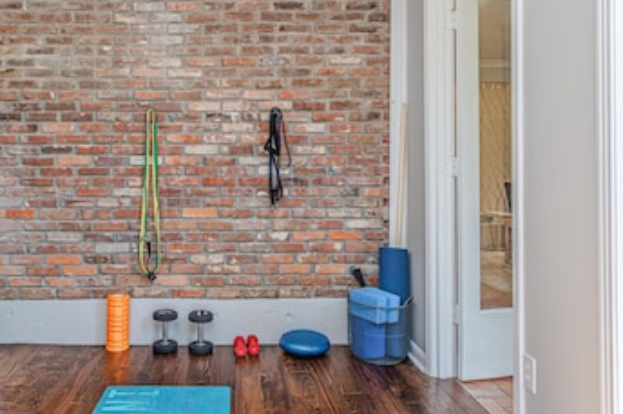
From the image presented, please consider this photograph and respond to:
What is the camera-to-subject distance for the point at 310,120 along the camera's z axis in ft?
12.6

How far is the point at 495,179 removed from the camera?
3.58 meters

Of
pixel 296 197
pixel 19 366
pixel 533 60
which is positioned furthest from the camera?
pixel 296 197

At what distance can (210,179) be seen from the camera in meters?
3.75

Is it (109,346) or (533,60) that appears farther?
(109,346)

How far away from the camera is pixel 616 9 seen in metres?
1.82

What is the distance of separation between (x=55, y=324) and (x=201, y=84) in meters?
1.92

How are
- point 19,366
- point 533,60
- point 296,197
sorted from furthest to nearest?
1. point 296,197
2. point 19,366
3. point 533,60

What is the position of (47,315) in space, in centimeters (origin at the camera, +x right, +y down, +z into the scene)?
(-180, 74, 361)

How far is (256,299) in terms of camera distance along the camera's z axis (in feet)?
12.6

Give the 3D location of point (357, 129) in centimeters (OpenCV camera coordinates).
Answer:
(29, -54, 391)

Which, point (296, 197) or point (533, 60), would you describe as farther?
point (296, 197)

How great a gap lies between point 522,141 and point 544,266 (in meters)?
0.48

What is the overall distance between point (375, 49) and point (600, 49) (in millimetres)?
2180

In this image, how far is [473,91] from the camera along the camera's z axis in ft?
11.2

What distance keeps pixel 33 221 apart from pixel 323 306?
206cm

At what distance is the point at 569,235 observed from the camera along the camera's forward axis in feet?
6.80

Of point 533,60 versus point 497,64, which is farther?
point 497,64

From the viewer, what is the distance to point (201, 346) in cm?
357

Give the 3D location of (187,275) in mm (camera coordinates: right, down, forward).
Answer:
(-859, 467, 3757)

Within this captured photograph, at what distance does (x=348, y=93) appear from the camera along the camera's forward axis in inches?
153

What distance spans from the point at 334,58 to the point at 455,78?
852 mm

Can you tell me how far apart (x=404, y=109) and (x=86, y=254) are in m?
2.36
